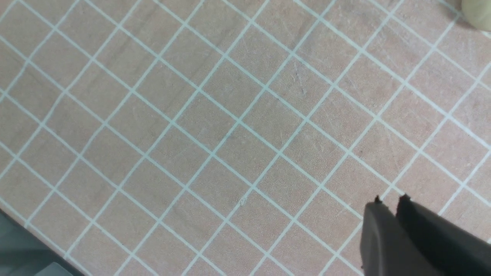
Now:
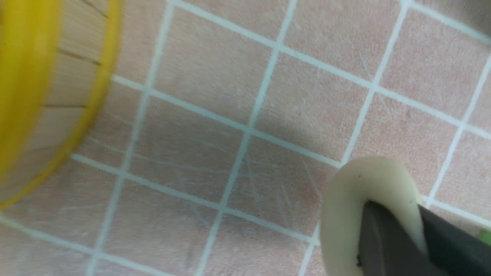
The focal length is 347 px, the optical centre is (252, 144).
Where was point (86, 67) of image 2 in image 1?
out of view
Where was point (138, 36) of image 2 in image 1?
out of view
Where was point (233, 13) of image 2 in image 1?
out of view
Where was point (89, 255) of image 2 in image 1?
out of view
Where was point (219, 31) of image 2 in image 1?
out of view
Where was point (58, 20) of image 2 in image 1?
out of view
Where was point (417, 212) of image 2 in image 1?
on the gripper
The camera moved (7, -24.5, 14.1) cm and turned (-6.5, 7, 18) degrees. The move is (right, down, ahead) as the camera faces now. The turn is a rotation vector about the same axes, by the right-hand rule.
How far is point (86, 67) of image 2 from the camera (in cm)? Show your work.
Match in image 1: out of view, so can't triangulate
Estimated depth ≈ 13.3 cm
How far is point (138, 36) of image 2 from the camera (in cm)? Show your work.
Match in image 1: out of view, so can't triangulate
Estimated depth ≈ 16.2 cm
